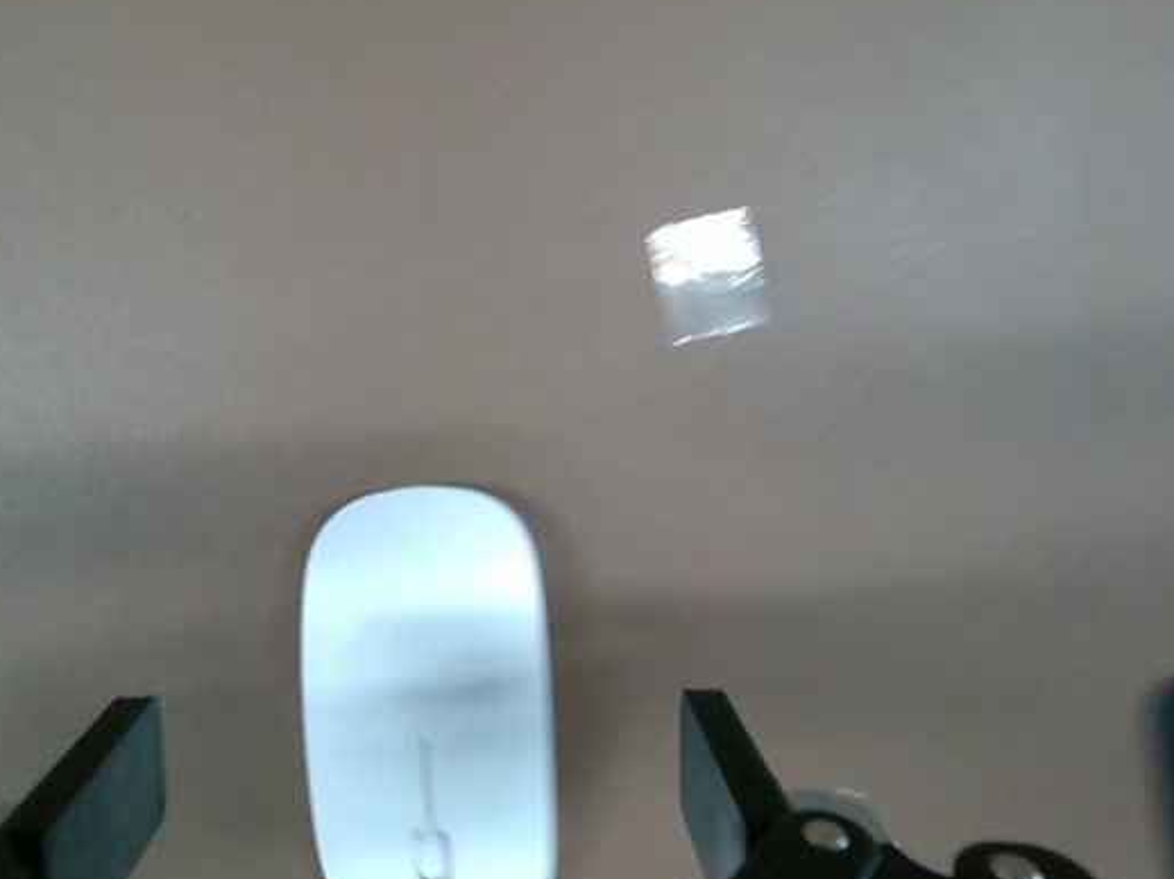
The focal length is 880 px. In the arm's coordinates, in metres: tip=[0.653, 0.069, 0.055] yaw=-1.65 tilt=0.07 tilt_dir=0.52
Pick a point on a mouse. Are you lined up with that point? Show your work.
Mouse: at (424, 619)
Spot straight below the gripper: (448, 625)
Offset right in the picture ≈ -0.005 m
Offset up in the picture ≈ 0.002 m
Picture right, in the arm's axes = (cos(yaw), sin(yaw)) = (cos(-1.65), sin(-1.65)) = (-0.079, -0.997)
Picture up, in the arm's axes = (-sin(yaw), cos(yaw)) = (0.997, -0.079)
Move = offset right × picture right + offset up × picture up = -0.005 × (-0.079, -0.997) + 0.002 × (0.997, -0.079) = (0.002, 0.005) m
Goal = tip + move = (0.653, 0.069) + (0.002, 0.005) = (0.655, 0.074) m
Distance to move = √(0.002² + 0.005²) = 0.005 m
Lined up (within 0.02 m)? 0.005 < 0.02, so yes
